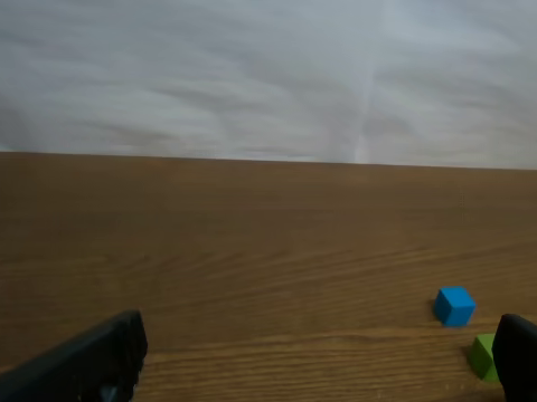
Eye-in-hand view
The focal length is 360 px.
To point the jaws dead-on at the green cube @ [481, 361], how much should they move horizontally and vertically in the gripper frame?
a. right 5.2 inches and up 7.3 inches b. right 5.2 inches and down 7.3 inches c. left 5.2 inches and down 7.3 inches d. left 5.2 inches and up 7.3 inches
b.
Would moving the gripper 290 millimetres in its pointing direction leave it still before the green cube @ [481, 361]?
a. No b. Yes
a.
